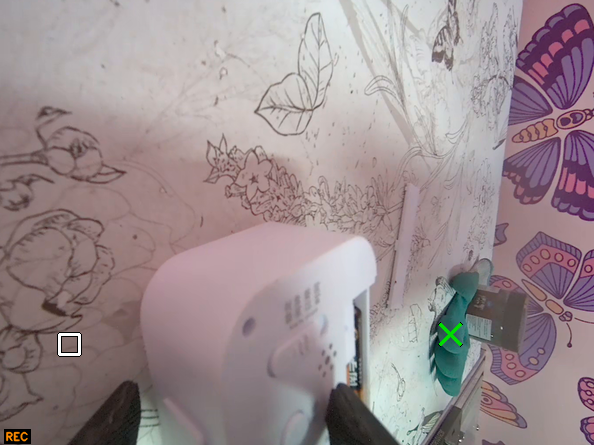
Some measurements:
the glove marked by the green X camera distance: 37 cm
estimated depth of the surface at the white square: 7 cm
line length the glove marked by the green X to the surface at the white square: 38 cm
